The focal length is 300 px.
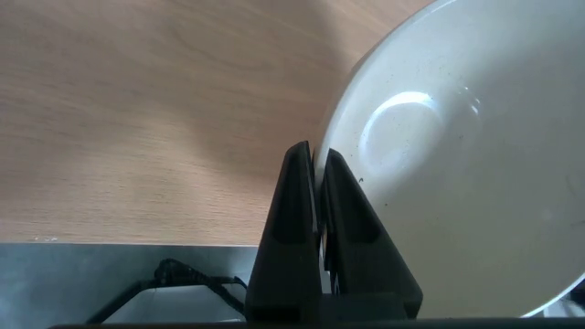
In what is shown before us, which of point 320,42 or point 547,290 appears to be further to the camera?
point 320,42

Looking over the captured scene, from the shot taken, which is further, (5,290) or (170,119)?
(5,290)

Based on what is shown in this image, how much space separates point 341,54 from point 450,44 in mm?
116

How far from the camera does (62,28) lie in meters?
0.135

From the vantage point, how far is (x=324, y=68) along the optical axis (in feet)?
0.741

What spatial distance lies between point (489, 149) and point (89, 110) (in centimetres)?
20.6

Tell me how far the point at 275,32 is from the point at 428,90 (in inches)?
4.35

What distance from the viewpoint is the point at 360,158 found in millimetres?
154

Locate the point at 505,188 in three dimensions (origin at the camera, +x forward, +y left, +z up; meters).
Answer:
(0.159, -0.115, -0.011)

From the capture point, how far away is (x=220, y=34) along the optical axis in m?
0.180

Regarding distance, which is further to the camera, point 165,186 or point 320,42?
point 320,42

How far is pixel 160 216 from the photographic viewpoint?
0.149 m

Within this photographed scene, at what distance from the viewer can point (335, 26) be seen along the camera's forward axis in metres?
0.237

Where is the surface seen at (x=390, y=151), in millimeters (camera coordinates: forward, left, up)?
(161, -53, 10)

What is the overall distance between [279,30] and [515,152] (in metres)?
0.162

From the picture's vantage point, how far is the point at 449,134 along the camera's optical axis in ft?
0.541

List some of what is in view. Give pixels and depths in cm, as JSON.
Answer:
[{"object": "large cream bowl", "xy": [457, 164], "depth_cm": 16.7}]

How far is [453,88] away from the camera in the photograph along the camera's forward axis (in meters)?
0.153
